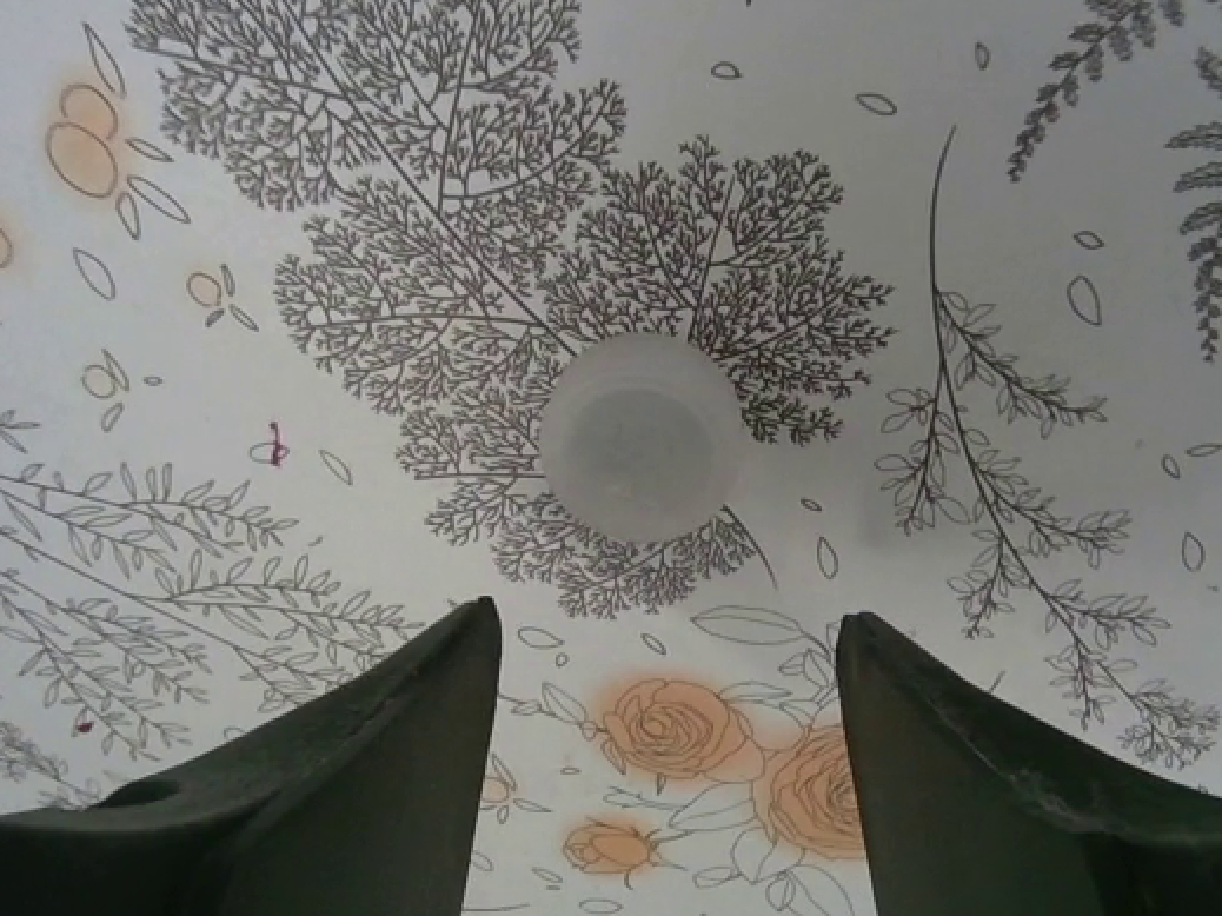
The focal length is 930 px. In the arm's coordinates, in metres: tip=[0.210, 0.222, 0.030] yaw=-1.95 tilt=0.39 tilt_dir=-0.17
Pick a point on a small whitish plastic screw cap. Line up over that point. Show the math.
Small whitish plastic screw cap: pixel (643, 434)
Spot straight below the gripper: (678, 559)
Offset right in the image ≈ -0.004 m
Offset up in the image ≈ 0.029 m
Image right, in the arm's axes = (cos(yaw), sin(yaw)) = (cos(-1.95), sin(-1.95)) = (-0.370, -0.929)
Image up, in the arm's axes = (-sin(yaw), cos(yaw)) = (0.929, -0.370)
Move = offset right * image right + offset up * image up = -0.004 * (-0.370, -0.929) + 0.029 * (0.929, -0.370) = (0.028, -0.007) m
Goal = tip + move = (0.210, 0.222) + (0.028, -0.007) = (0.238, 0.215) m
Distance to move = sqrt(0.028^2 + (-0.007)^2) = 0.029 m
Lined up already (within 0.02 m)? 0.029 >= 0.02, so no
